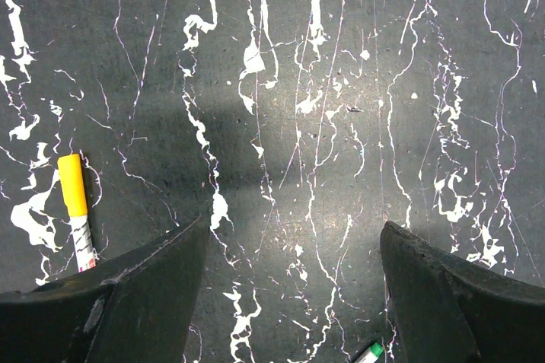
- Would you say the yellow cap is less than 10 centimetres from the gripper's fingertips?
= No.
